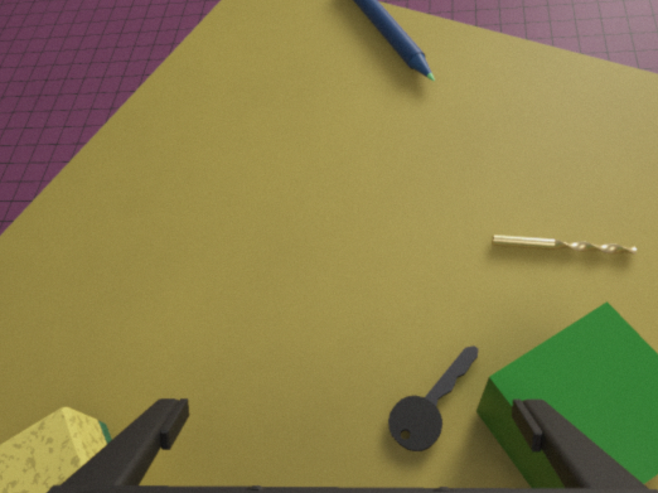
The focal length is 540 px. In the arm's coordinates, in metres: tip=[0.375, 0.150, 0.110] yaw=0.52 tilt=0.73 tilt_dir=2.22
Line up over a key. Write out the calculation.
Key: at (425, 409)
Spot straight below the gripper: (369, 449)
Offset right in the image ≈ 0.023 m
Offset up in the image ≈ 0.014 m
Image right, in the arm's axes = (cos(yaw), sin(yaw)) = (cos(0.52), sin(0.52)) = (0.868, 0.497)
Image up, in the arm's axes = (-sin(yaw), cos(yaw)) = (-0.497, 0.868)
Move = offset right × image right + offset up × image up = 0.023 × (0.868, 0.497) + 0.014 × (-0.497, 0.868) = (0.013, 0.024) m
Goal = tip + move = (0.375, 0.150) + (0.013, 0.024) = (0.388, 0.174) m
Length of the move = √(0.013² + 0.024²) = 0.027 m
Lined up already (within 0.02 m)? 0.027 ≥ 0.02, so no
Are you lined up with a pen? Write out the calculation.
Pen: at (385, 24)
Spot straight below the gripper: (369, 449)
Offset right in the image ≈ 0.015 m
Offset up in the image ≈ 0.233 m
Image right, in the arm's axes = (cos(yaw), sin(yaw)) = (cos(0.52), sin(0.52)) = (0.868, 0.497)
Image up, in the arm's axes = (-sin(yaw), cos(yaw)) = (-0.497, 0.868)
Move = offset right × image right + offset up × image up = 0.015 × (0.868, 0.497) + 0.233 × (-0.497, 0.868) = (-0.103, 0.210) m
Goal = tip + move = (0.375, 0.150) + (-0.103, 0.210) = (0.272, 0.360) m
Length of the move = √((-0.103)² + 0.210²) = 0.234 m
Lined up (within 0.02 m)? 0.234 ≥ 0.02, so no
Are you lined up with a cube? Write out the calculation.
Cube: at (600, 399)
Spot straight below the gripper: (369, 449)
Offset right in the image ≈ 0.075 m
Offset up in the image ≈ 0.006 m
Image right, in the arm's axes = (cos(yaw), sin(yaw)) = (cos(0.52), sin(0.52)) = (0.868, 0.497)
Image up, in the arm's axes = (-sin(yaw), cos(yaw)) = (-0.497, 0.868)
Move = offset right × image right + offset up × image up = 0.075 × (0.868, 0.497) + 0.006 × (-0.497, 0.868) = (0.062, 0.042) m
Goal = tip + move = (0.375, 0.150) + (0.062, 0.042) = (0.437, 0.192) m
Length of the move = √(0.062² + 0.042²) = 0.075 m
Lined up (within 0.02 m)? 0.075 ≥ 0.02, so no
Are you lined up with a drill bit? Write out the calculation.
Drill bit: at (559, 245)
Spot straight below the gripper: (369, 449)
Offset right in the image ≈ 0.085 m
Offset up in the image ≈ 0.085 m
Image right, in the arm's axes = (cos(yaw), sin(yaw)) = (cos(0.52), sin(0.52)) = (0.868, 0.497)
Image up, in the arm's axes = (-sin(yaw), cos(yaw)) = (-0.497, 0.868)
Move = offset right × image right + offset up × image up = 0.085 × (0.868, 0.497) + 0.085 × (-0.497, 0.868) = (0.032, 0.116) m
Goal = tip + move = (0.375, 0.150) + (0.032, 0.116) = (0.407, 0.266) m
Length of the move = √(0.032² + 0.116²) = 0.120 m
Lined up (within 0.02 m)? 0.120 ≥ 0.02, so no
